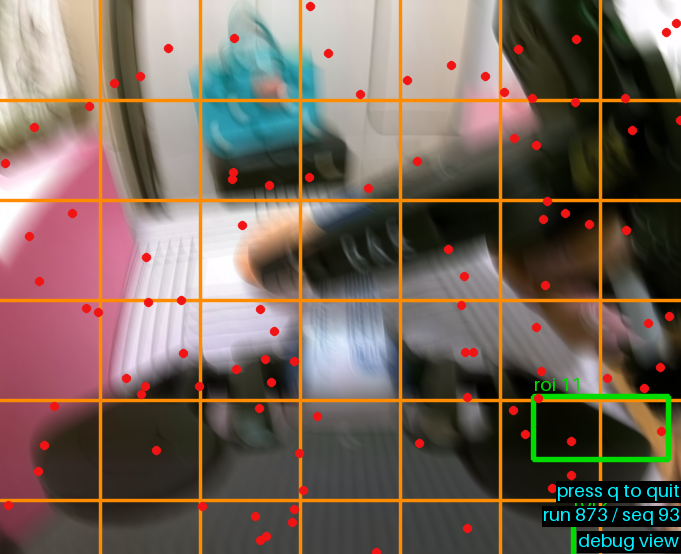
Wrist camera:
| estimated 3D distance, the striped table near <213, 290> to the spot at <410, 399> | 5.9 inches |
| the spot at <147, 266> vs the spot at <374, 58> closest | The spot at <147, 266> |
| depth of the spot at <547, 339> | 7.7 inches |
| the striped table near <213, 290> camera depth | 8.3 inches |
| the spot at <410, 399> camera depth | 6.3 inches |
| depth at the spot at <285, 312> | 8.0 inches |
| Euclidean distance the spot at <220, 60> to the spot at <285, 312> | 32.4 inches |
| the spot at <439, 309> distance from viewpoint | 8.4 inches |
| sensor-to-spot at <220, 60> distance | 27.3 inches |
